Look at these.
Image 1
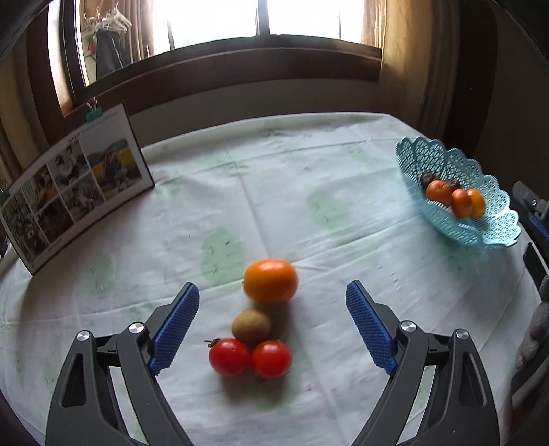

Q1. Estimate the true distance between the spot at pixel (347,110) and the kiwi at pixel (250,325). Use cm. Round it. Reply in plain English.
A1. It's about 79 cm.

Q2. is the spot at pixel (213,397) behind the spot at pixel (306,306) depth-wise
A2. No

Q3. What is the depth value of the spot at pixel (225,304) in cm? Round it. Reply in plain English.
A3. It's 16 cm away.

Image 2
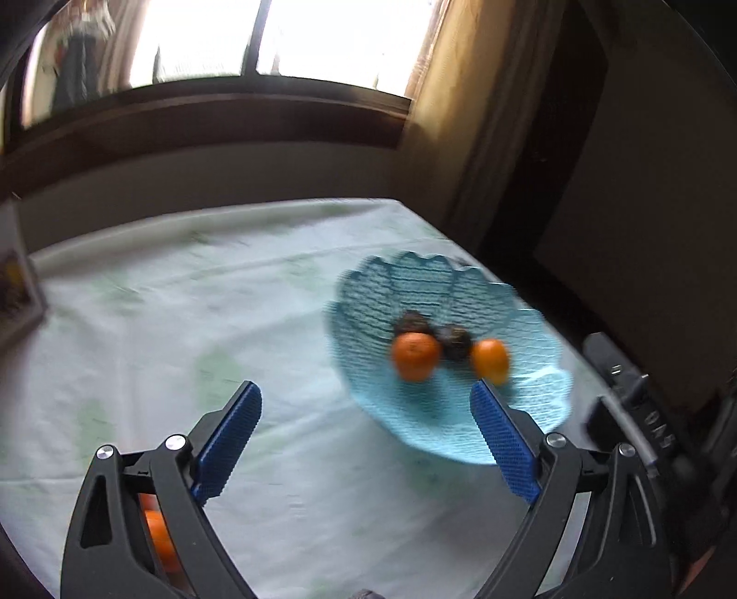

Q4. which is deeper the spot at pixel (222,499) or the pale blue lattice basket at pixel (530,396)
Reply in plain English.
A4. The pale blue lattice basket at pixel (530,396) sits farther back.

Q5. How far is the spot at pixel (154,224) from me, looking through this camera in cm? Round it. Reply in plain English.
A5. Depth: 27 cm.

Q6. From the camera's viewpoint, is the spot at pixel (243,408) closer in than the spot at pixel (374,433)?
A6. Yes

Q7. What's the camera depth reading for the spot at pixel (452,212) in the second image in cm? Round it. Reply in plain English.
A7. It's 77 cm away.

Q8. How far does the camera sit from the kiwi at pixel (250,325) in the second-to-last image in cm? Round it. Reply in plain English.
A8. Its depth is about 13 cm.

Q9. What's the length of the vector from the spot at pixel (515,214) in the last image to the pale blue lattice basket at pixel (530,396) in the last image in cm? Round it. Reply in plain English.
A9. I'd say 139 cm.

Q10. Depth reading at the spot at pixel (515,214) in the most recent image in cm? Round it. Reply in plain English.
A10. Estimated at 130 cm.

